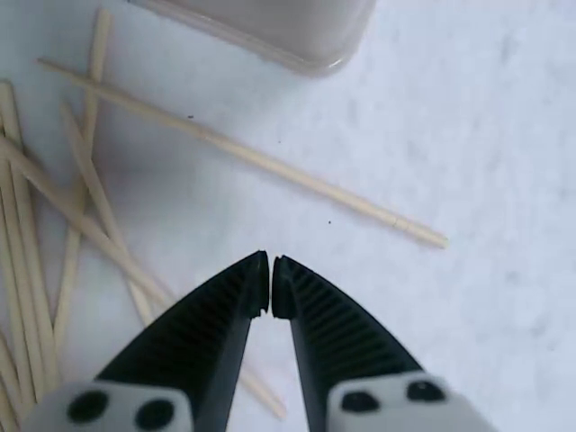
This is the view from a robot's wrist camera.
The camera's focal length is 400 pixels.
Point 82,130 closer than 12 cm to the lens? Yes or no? no
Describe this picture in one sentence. A gripper with two dark fingers is held above a pale surface with several thin wooden sticks scattered on it, and part of a greyish, rounded-corner object shows at the top.
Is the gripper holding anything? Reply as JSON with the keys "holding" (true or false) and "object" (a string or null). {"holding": false, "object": null}
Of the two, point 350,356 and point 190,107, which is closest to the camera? point 350,356
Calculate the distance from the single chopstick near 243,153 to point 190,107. roughly 3.1 cm
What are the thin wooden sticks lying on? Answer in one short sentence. They are lying on a whitish surface, with some of them crossing over each other.
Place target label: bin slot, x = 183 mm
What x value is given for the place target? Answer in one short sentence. The place target's x value is 183 mm.
